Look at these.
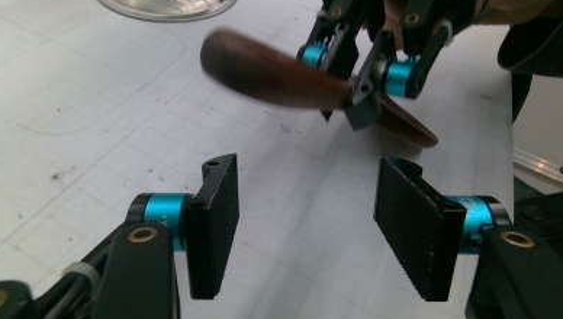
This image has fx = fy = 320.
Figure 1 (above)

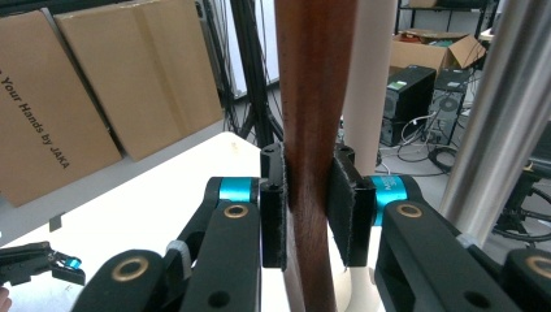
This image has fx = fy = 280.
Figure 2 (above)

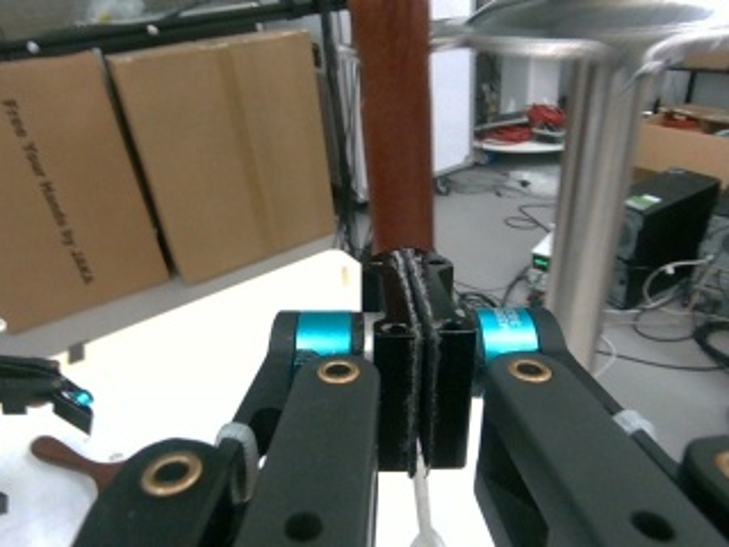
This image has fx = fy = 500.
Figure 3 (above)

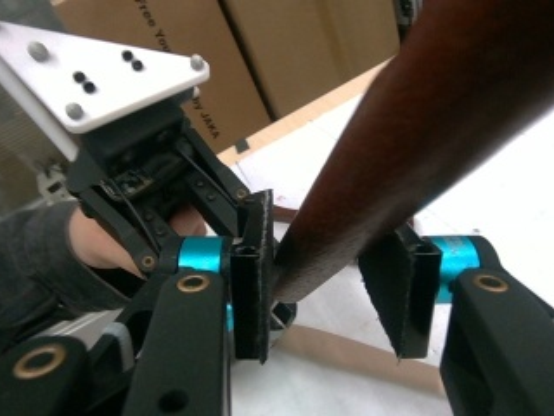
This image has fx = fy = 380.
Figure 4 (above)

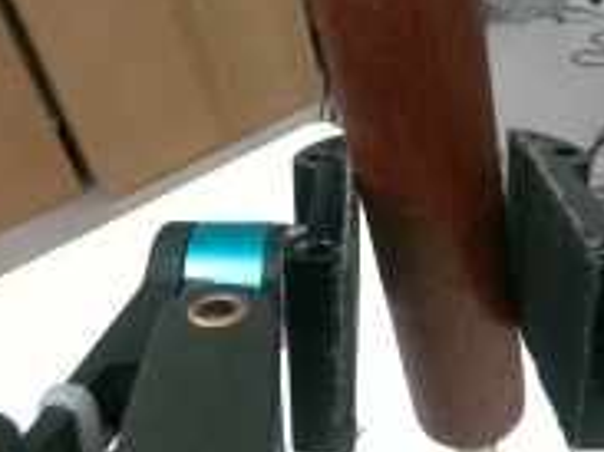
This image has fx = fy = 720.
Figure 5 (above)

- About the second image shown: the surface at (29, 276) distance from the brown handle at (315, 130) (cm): 43
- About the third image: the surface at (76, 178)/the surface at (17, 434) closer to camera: surface at (17, 434)
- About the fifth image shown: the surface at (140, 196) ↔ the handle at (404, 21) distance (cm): 205
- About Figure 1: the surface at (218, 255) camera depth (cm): 8
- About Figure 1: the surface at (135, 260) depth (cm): 6
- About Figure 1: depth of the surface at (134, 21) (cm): 29
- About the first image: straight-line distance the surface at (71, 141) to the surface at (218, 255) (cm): 17
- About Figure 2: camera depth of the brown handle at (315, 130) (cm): 8
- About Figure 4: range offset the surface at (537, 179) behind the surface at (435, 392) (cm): 9
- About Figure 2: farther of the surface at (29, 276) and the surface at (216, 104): surface at (216, 104)
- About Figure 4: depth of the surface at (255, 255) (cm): 8
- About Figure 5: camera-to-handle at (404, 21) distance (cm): 8
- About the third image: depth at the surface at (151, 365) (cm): 64
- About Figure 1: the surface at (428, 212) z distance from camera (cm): 7
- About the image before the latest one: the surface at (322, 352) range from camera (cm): 26
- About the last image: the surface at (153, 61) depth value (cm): 197
